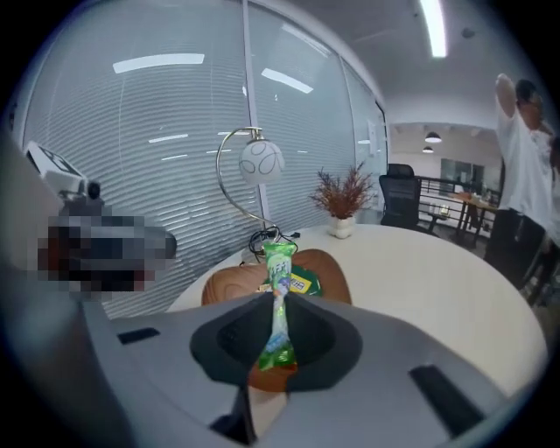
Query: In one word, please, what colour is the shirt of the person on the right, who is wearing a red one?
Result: White
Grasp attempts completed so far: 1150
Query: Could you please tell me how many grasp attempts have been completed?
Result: So far, 1150 grasp attempts have been completed.
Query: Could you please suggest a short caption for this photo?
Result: Gripper holding a snack packet
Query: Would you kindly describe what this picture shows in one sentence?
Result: A gripper holds a narrow green packet above a pale table with a brown wooden tray, a curved lamp and a potted plant, while a person stands to the right in an office.
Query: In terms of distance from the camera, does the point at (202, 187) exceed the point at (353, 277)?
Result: Yes.
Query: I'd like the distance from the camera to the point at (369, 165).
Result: About 56.0 in.
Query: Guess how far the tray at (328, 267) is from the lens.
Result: About 9.4 in.
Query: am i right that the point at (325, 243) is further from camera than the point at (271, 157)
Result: Yes.
